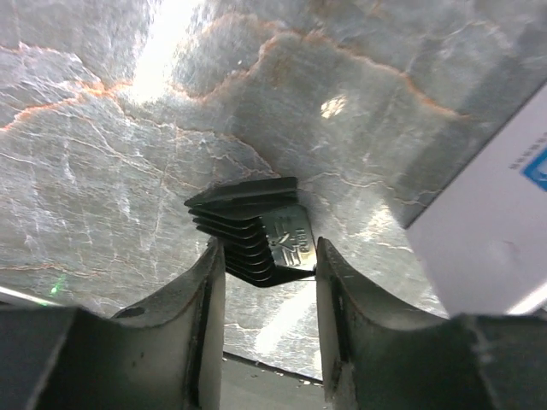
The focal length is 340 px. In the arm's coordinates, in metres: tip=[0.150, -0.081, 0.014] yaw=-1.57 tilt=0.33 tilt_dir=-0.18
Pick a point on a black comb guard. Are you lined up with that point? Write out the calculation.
Black comb guard: pixel (257, 218)
Where the gripper would land: (274, 248)
Offset right in the picture ≈ -0.007 m
Offset up in the picture ≈ 0.018 m
Picture right, in the arm's axes = (cos(yaw), sin(yaw)) = (cos(-1.57), sin(-1.57)) = (0.001, -1.000)
Picture up, in the arm's axes = (-sin(yaw), cos(yaw)) = (1.000, 0.001)
Move = offset right × picture right + offset up × picture up = -0.007 × (0.001, -1.000) + 0.018 × (1.000, 0.001) = (0.018, 0.007) m
New position = tip + move = (0.150, -0.081) + (0.018, 0.007) = (0.168, -0.074) m
Distance to move = √(0.018² + 0.007²) = 0.019 m
Lined up (within 0.02 m)? 0.019 < 0.02, so yes
